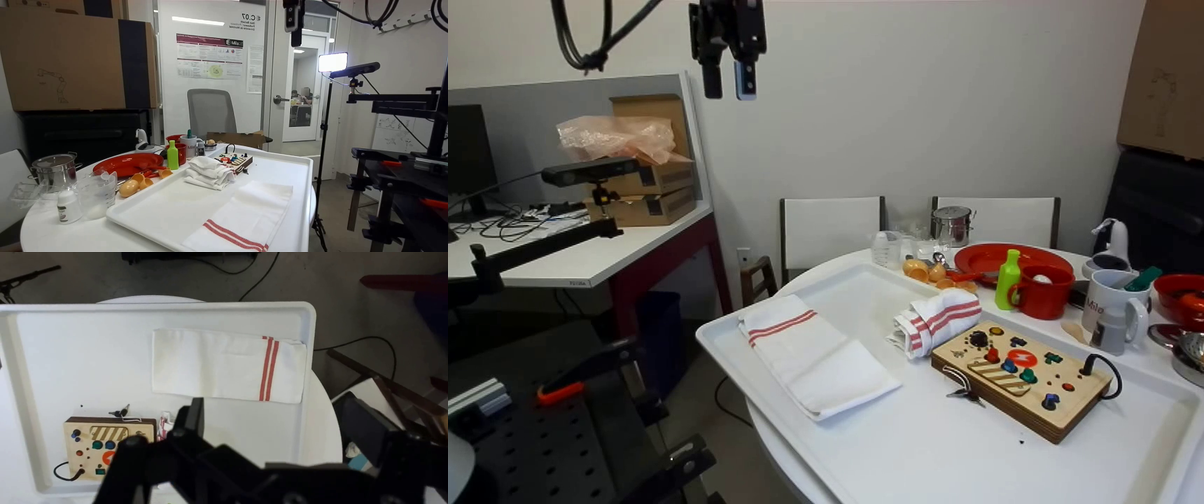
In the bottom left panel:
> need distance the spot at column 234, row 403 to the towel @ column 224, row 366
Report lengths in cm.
9.5
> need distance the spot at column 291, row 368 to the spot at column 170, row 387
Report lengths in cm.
27.2
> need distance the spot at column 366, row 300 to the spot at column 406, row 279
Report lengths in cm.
27.9
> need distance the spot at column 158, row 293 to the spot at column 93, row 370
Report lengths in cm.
78.7
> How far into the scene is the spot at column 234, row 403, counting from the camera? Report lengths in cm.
60.2
